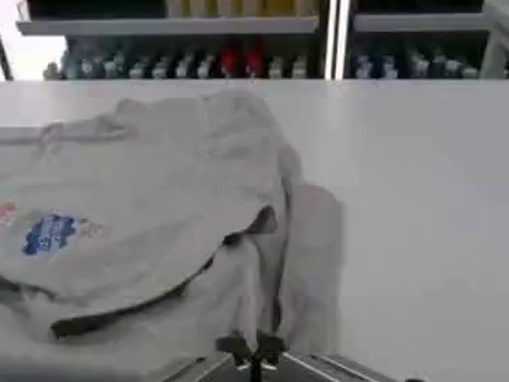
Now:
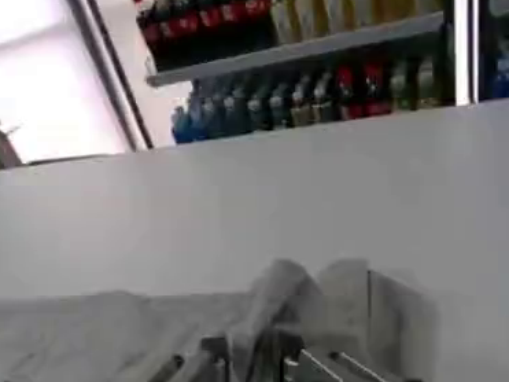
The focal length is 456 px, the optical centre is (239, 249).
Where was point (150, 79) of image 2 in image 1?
[20, 24]
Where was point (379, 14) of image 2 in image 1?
[264, 6]
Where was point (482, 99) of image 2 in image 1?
hidden
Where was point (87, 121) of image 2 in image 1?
out of view
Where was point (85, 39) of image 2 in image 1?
out of view
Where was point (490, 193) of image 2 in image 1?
[375, 141]
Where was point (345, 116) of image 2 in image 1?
hidden
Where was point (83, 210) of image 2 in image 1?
out of view
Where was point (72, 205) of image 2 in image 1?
out of view
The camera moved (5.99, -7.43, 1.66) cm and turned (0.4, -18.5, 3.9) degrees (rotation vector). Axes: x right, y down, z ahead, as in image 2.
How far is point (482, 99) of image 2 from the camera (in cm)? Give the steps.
Match in image 1: hidden, so can't triangulate
Depth by eye ≈ 112.8 cm
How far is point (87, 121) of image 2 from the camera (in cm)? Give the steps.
Match in image 1: out of view, so can't triangulate
Depth by eye ≈ 255.3 cm
